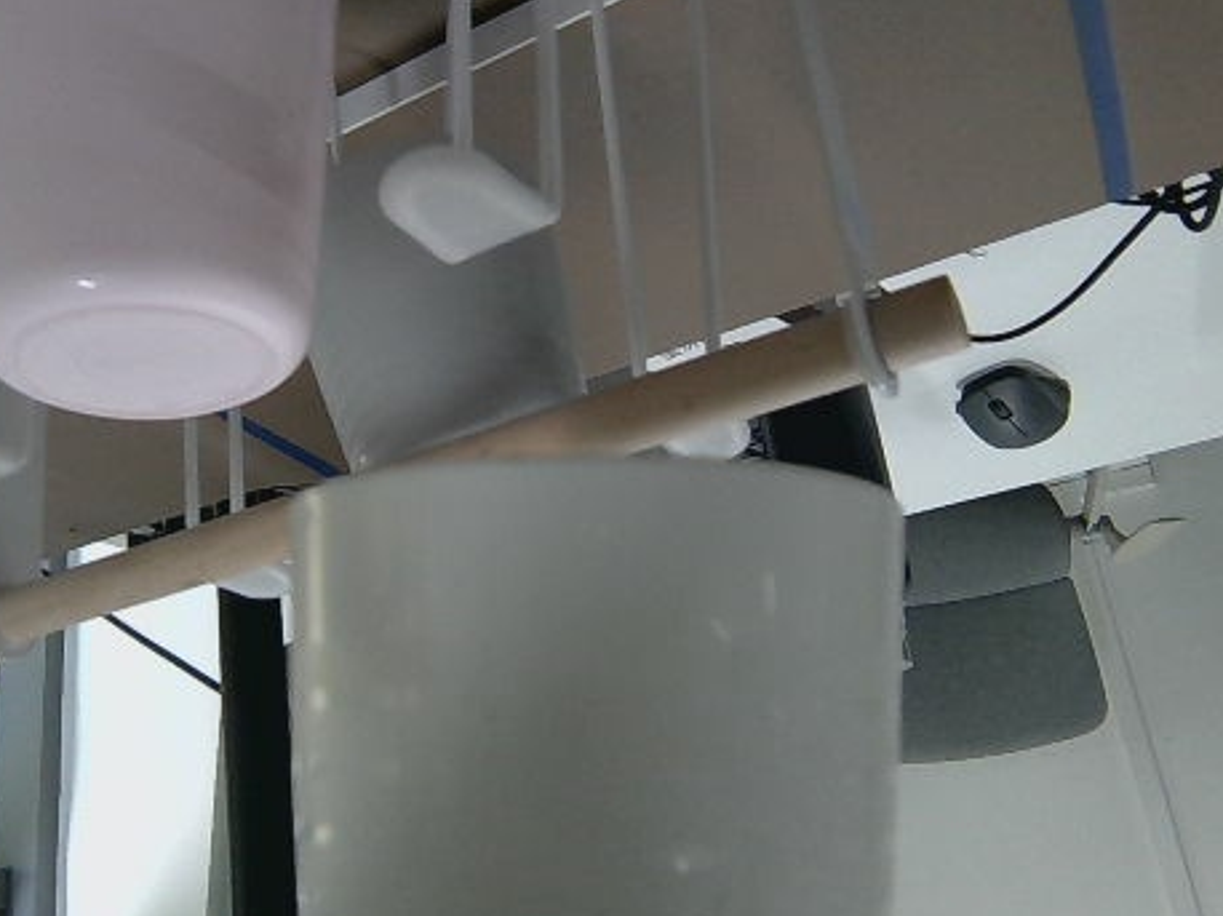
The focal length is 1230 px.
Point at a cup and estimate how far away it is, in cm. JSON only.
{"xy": [596, 684], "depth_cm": 10.9}
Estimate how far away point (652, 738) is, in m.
0.11
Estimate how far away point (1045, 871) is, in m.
2.16
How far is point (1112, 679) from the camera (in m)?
2.20
